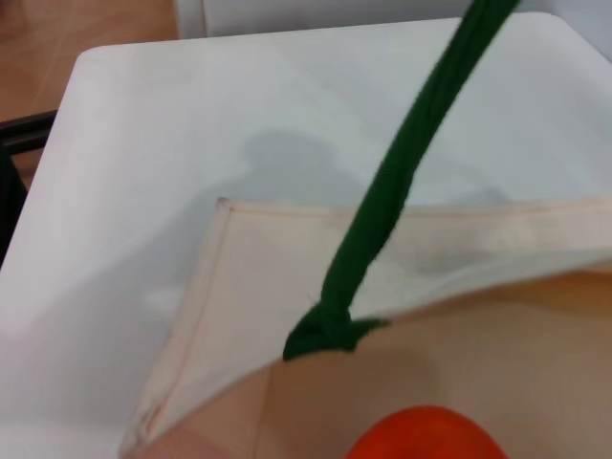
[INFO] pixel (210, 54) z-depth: 66.1 centimetres
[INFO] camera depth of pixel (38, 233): 44.1 centimetres
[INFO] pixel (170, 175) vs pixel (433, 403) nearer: Pixel (433, 403)
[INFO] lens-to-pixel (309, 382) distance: 32.6 centimetres
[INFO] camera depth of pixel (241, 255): 38.6 centimetres
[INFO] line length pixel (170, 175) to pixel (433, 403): 29.6 centimetres
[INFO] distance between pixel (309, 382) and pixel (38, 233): 24.9 centimetres
